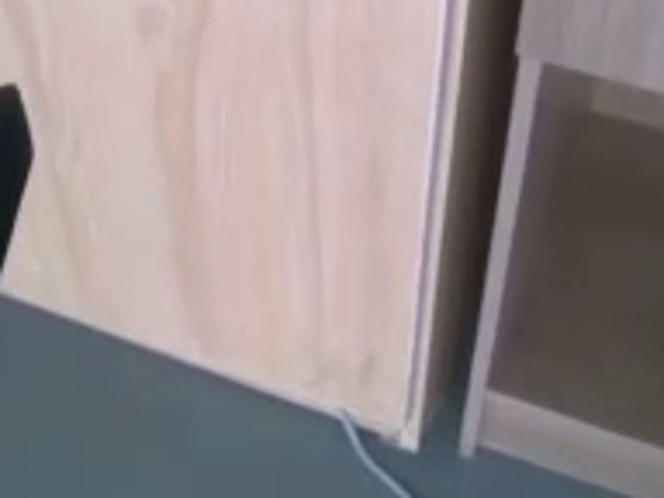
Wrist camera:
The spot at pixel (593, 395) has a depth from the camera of 102 cm.
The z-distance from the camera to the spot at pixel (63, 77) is 84 cm.
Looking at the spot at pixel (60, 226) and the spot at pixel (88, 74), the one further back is the spot at pixel (60, 226).
